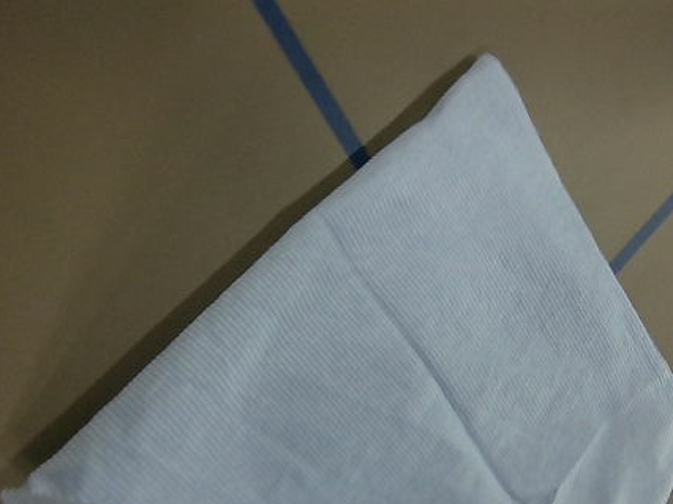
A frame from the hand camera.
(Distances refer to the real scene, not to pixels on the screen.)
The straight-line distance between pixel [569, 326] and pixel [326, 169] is 0.19 m.
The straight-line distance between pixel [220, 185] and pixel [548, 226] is 0.20 m.
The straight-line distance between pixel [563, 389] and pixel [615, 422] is 0.05 m.
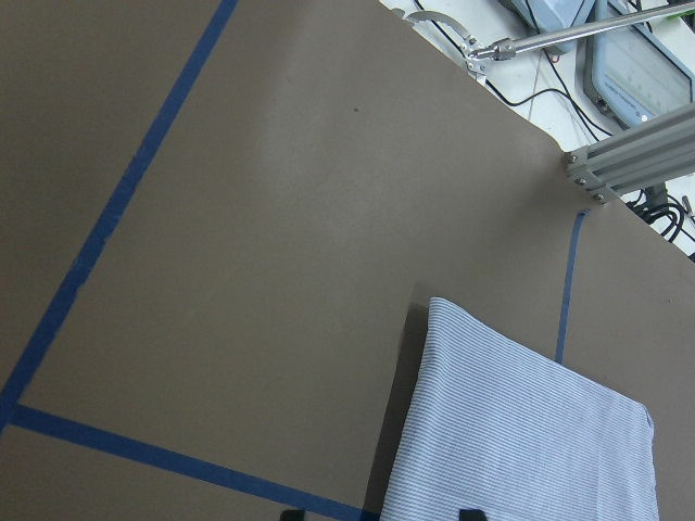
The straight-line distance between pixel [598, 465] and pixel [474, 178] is 0.29 m.
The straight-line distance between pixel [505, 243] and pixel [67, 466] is 0.38 m.
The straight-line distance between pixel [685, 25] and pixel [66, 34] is 1.24 m.
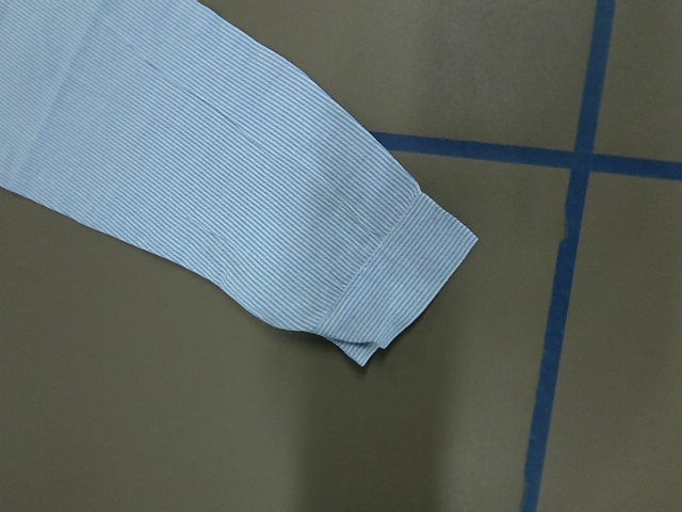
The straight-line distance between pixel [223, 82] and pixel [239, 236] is 0.10 m.
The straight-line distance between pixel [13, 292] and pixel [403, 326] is 0.28 m.
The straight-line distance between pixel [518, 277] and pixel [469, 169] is 0.07 m.
